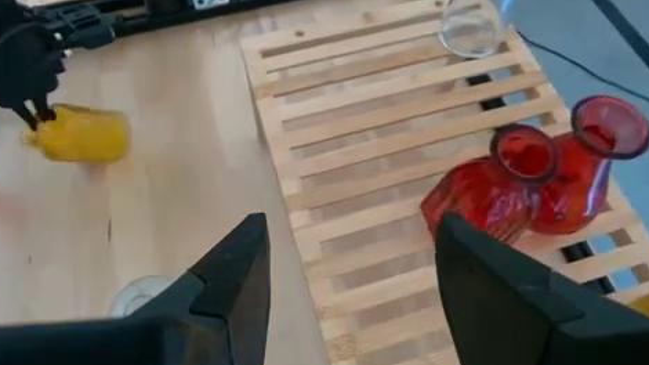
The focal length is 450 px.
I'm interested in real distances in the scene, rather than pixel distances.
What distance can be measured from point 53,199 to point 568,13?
195.9 centimetres

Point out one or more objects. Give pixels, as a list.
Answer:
- clear vase [475,18]

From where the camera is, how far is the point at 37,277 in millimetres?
477

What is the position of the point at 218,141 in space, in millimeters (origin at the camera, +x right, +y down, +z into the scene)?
(-132, -51, 555)

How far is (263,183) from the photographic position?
1.750 feet

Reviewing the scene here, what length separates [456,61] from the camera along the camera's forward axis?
0.405 m

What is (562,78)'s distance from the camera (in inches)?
65.42

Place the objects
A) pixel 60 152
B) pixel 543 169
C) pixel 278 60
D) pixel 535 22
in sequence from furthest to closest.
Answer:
pixel 535 22, pixel 60 152, pixel 278 60, pixel 543 169

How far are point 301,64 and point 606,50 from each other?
176.8 cm

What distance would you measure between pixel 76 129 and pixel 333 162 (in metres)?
0.285

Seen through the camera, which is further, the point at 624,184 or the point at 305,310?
the point at 624,184

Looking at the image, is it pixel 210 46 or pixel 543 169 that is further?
pixel 210 46

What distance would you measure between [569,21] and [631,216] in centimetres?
174.7

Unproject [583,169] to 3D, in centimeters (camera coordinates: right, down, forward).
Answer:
(15.9, -0.8, 27.9)

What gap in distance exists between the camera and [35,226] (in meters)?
0.502

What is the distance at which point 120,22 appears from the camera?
60.6cm

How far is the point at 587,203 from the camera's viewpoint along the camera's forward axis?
0.980ft

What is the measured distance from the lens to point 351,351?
0.299m
